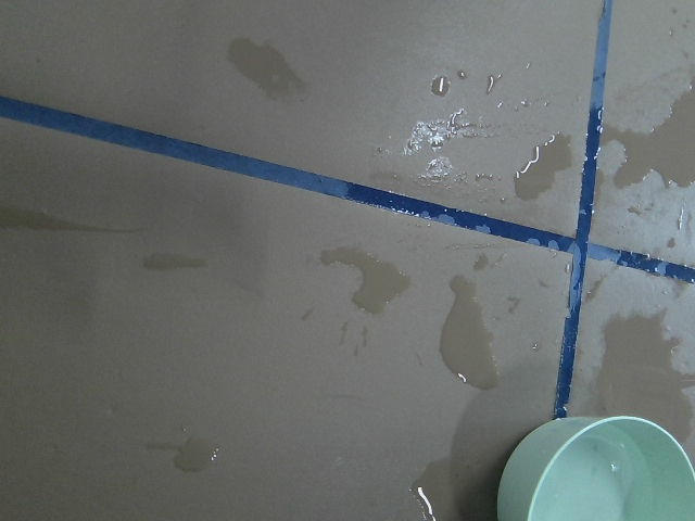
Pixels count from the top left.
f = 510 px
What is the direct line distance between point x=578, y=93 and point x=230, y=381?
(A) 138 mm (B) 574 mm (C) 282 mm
C
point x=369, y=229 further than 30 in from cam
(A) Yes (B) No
B
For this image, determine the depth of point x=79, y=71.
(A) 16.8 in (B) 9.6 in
B
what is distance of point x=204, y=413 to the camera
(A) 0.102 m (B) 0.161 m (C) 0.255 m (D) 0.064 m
C
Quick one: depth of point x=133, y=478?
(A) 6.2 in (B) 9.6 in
B
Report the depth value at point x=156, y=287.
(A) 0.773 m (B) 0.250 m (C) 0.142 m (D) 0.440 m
B
